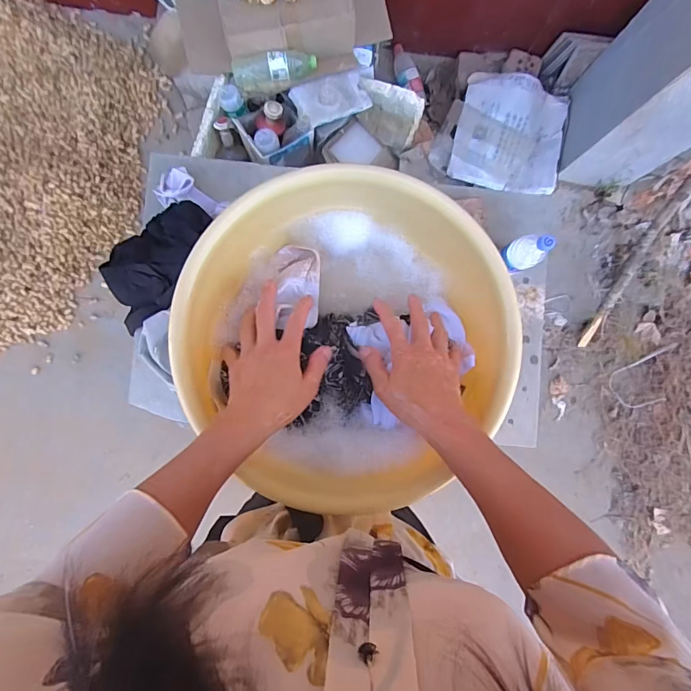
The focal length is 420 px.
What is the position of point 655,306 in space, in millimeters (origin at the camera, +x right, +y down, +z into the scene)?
(1038, -130, 1402)

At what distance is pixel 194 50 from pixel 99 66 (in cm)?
48.2

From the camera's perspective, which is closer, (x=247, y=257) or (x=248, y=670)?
(x=248, y=670)

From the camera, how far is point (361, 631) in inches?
9.78

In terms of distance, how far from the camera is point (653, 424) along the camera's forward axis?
1425 mm

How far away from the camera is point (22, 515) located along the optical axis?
50.32 inches

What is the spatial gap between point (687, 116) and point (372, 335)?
1.105m

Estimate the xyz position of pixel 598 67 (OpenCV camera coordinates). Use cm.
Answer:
(76.2, -83.5, 125.9)

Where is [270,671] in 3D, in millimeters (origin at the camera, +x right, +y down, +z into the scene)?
(-37, 163, 209)

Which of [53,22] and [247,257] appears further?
[53,22]

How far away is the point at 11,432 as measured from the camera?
127.5cm

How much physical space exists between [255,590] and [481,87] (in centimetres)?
154.9

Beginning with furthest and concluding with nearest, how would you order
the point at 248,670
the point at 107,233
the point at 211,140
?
the point at 107,233, the point at 211,140, the point at 248,670

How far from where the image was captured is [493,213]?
3.485 feet

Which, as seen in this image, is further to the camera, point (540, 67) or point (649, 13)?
point (540, 67)

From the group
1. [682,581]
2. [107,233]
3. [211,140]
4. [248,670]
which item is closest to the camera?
[248,670]

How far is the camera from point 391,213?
52.8cm

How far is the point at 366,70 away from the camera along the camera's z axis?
1133mm

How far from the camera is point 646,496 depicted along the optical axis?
1432mm

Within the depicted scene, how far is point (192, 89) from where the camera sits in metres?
1.367

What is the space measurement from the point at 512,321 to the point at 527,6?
139.4 cm

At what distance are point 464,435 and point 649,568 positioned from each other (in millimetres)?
1518

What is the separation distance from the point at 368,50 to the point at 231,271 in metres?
0.959
